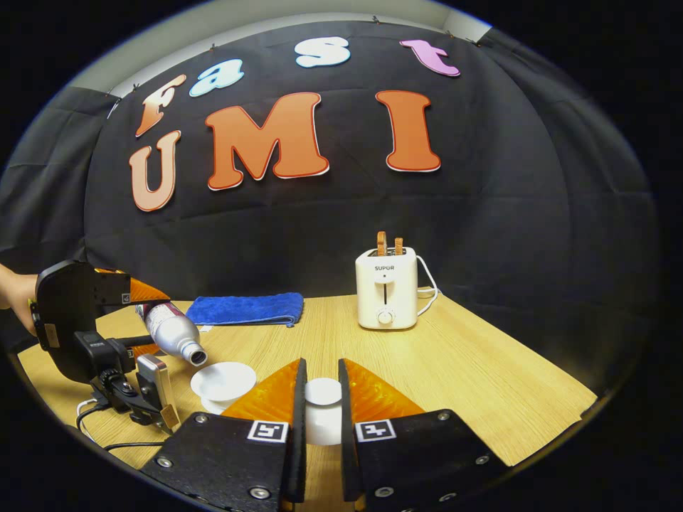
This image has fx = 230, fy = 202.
**Tell me if the spot at (181, 375) is farther away than the spot at (417, 132).**
no

**Say how far the spot at (296, 348) is from the spot at (181, 375). Answer in centimeters. Tell me briefly.**
Approximately 22.3 cm.

**distance the spot at (279, 108) and the spot at (334, 334)
Answer in centimeters. Tell me briefly.**
Just about 68.6 cm.

**Let me check the distance from the spot at (417, 132) to the spot at (135, 257). Answer in centimeters. Tell me briefly.**
I get 105.1 cm.

